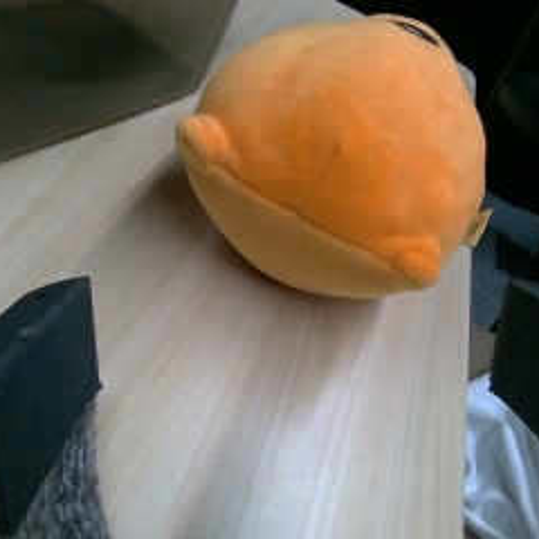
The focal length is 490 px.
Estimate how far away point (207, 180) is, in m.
0.185
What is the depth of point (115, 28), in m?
0.222
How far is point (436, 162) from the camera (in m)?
0.176
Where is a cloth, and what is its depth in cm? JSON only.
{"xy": [526, 499], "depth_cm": 27.1}
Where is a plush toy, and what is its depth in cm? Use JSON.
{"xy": [333, 142], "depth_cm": 16.8}
